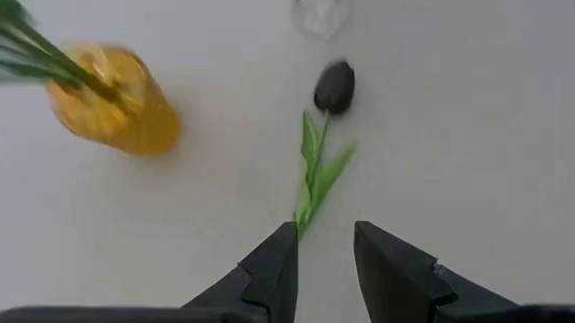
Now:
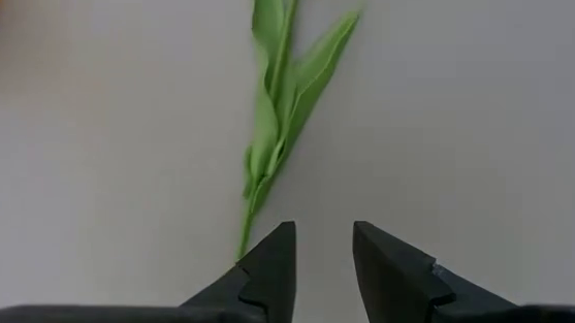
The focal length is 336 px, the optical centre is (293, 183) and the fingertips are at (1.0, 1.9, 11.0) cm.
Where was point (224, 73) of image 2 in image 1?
[284, 175]
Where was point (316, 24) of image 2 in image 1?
[333, 148]
